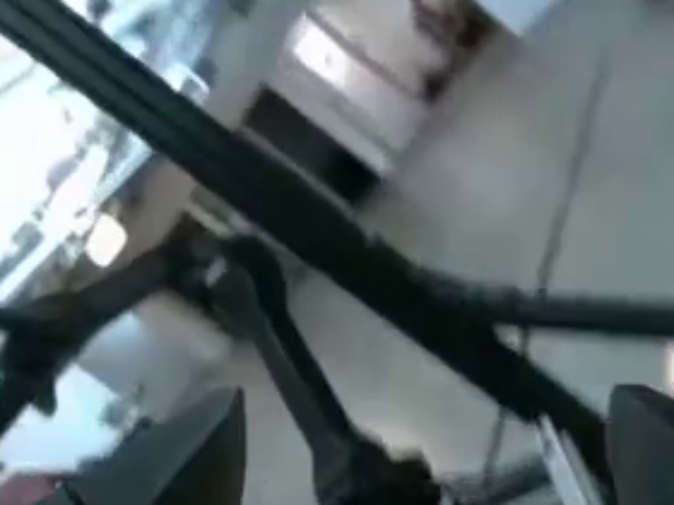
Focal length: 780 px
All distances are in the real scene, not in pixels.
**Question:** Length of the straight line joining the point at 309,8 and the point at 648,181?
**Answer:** 3012 millimeters

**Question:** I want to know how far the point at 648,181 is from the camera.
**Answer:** 3051 millimeters

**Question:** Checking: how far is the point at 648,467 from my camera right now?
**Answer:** 90 millimeters

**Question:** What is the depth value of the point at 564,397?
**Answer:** 556 millimeters

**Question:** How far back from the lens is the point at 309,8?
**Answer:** 5327 millimeters

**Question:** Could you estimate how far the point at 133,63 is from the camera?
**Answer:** 522 millimeters

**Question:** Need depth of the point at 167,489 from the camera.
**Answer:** 73 millimeters

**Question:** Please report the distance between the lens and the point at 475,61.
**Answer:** 5513 millimeters

